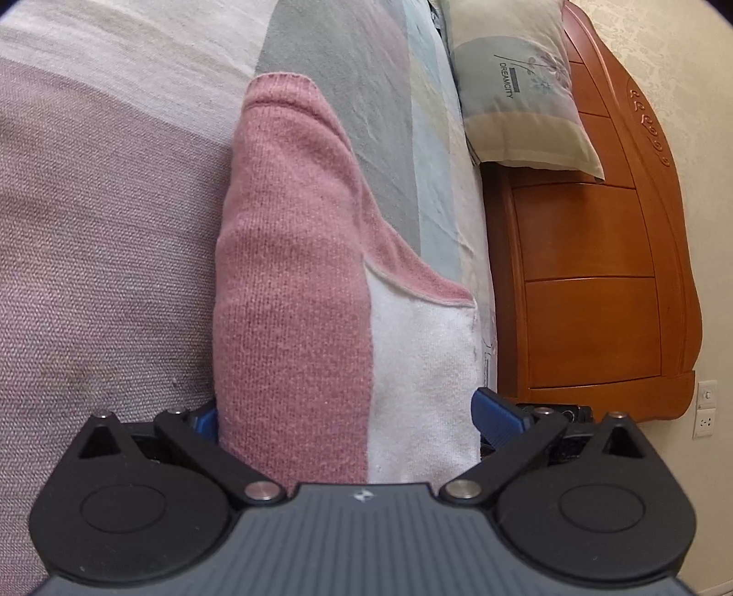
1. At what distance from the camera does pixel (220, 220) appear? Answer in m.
0.136 metres or so.
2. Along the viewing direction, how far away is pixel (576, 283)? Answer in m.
Maybe 0.720 metres.
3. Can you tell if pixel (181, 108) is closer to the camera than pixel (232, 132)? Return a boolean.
true
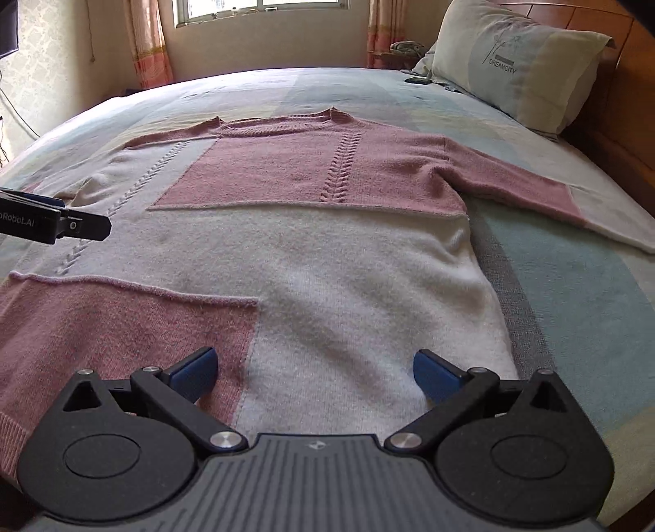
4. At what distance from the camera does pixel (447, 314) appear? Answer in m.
0.169 metres or so.
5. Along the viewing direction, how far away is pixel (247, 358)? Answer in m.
Maybe 0.152 metres.
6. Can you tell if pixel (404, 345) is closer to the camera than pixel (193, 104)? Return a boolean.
true
